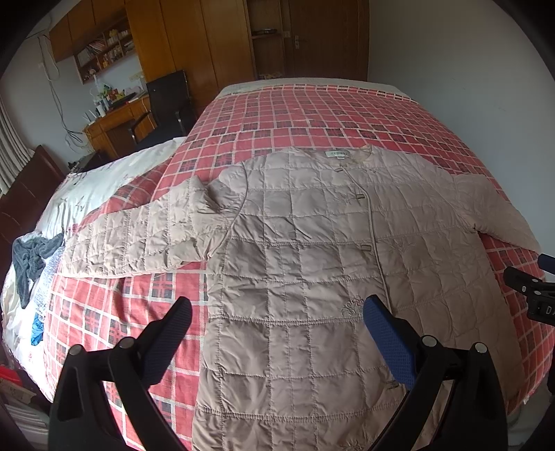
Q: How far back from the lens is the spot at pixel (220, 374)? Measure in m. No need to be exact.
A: Close to 0.19 m.
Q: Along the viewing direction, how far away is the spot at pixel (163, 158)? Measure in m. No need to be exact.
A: About 1.09 m from the camera.
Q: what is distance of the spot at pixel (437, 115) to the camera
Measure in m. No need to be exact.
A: It's about 1.00 m away.
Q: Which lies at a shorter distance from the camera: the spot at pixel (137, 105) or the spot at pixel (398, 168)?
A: Should be the spot at pixel (398, 168).
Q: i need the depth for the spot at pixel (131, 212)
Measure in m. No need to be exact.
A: 0.37 m or so.
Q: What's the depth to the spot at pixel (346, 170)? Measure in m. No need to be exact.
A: About 0.39 m.
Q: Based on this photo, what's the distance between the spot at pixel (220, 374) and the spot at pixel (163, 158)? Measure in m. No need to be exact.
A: Somewhere around 1.25 m.
